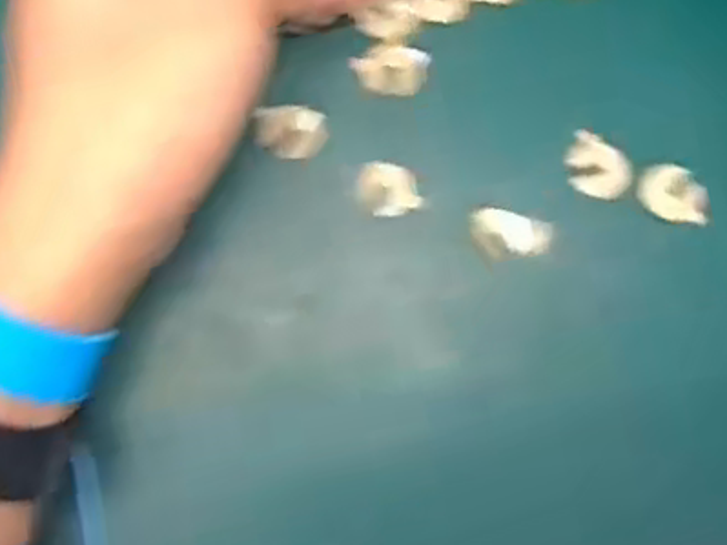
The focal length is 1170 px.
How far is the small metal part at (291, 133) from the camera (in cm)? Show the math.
Edge pixels: (253, 133), (329, 133)
Actual span ≈ 2.4 cm
Apparent span = 329 - 253 = 76 px
Depth = focal length · actual span / apparent span = 1170 · 2.4 / 76 = 36.9 cm
